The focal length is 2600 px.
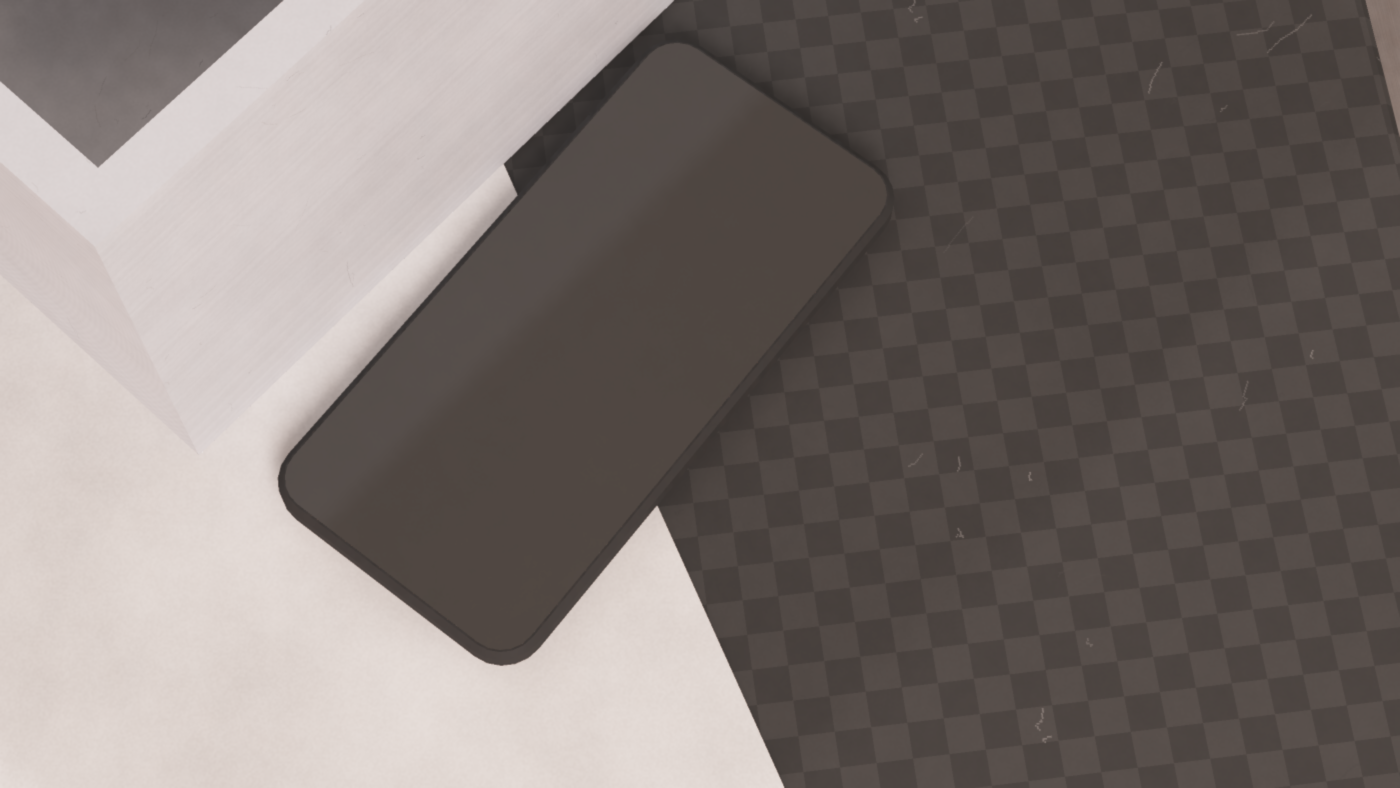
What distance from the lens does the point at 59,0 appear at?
2.200ft

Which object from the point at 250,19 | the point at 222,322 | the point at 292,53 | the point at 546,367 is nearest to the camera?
the point at 292,53

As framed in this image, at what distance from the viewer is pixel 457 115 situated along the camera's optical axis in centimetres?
61.5

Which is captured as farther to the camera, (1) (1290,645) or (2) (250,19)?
(2) (250,19)

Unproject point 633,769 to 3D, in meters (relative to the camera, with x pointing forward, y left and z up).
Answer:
(0.601, 0.015, -0.087)

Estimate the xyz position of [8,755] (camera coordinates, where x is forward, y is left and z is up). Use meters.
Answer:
(0.601, 0.160, -0.083)

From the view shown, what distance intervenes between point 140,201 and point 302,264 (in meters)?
0.08

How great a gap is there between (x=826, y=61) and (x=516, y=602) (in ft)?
0.55

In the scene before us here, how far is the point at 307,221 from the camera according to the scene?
0.59 m

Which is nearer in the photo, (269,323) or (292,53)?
(292,53)

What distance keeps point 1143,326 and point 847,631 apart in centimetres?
10.8

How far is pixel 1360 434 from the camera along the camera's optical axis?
63.3cm

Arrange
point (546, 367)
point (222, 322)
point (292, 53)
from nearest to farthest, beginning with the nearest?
point (292, 53) → point (222, 322) → point (546, 367)

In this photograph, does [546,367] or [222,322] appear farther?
[546,367]

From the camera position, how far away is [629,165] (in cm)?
64.9

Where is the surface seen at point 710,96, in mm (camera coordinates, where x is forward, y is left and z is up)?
(656, -3, 75)

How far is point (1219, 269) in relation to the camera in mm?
649

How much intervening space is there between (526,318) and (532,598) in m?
0.07

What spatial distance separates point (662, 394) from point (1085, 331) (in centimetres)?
10.7

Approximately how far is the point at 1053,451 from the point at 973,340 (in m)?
0.03

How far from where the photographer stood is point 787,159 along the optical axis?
0.65m

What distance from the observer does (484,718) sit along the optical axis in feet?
1.99

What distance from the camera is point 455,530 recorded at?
0.61 metres
